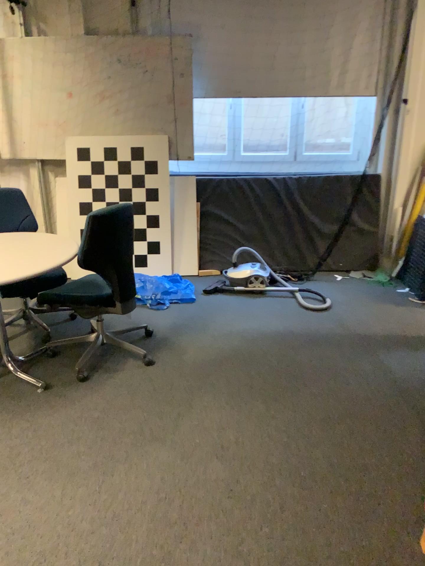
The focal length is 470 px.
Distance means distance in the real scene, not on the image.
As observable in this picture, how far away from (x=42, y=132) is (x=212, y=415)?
318 centimetres

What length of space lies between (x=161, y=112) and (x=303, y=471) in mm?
3222

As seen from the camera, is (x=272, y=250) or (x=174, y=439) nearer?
(x=174, y=439)

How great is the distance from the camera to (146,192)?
4.24m

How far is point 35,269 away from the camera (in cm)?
229

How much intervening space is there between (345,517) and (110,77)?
12.3 feet

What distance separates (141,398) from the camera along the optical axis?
253cm

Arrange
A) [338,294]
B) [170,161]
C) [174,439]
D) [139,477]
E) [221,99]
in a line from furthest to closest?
[221,99] > [170,161] > [338,294] > [174,439] > [139,477]

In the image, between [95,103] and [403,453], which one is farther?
[95,103]

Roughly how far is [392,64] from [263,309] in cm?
234

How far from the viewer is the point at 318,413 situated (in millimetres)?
2381

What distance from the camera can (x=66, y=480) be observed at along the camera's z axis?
196 cm

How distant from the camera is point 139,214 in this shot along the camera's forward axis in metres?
4.23

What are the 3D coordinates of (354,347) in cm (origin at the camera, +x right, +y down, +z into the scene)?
(92, 46, 304)

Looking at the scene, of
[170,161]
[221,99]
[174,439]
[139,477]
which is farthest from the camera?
[221,99]

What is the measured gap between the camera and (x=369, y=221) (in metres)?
4.31

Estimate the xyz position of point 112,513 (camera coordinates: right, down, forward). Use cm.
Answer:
(-38, 91, 180)

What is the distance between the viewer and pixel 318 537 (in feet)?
5.58

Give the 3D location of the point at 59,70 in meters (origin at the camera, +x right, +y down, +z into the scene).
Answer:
(-1.32, -1.80, 4.09)

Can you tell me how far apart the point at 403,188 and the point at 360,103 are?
39.0 inches

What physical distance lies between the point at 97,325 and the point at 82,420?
82 cm

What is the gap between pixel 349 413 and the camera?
238 cm

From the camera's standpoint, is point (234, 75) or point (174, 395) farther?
point (234, 75)
